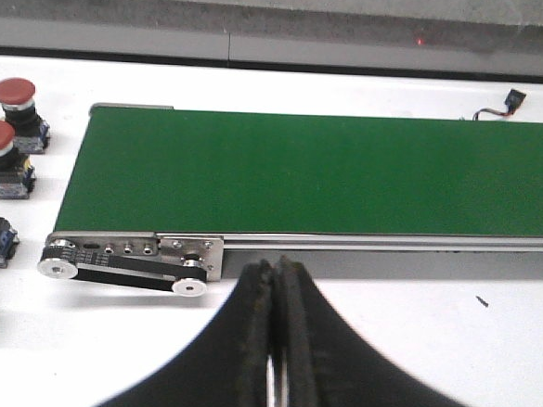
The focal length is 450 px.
**Depth comparison between the surface at column 126, row 198 and the surface at column 330, row 22: which is farther?**
The surface at column 330, row 22

**Is distance camera to the surface at column 510, row 396 smaller than 200mm?**
No

**What's the distance from my viewpoint to the surface at column 103, row 154? No need to be exact.**
396mm

**Let me know the depth of the surface at column 475, row 215. No need to be exact.**
391mm

